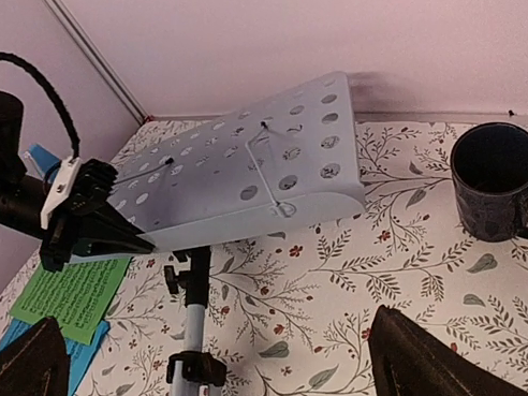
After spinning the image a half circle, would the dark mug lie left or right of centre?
left
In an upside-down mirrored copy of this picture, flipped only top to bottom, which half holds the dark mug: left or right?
right
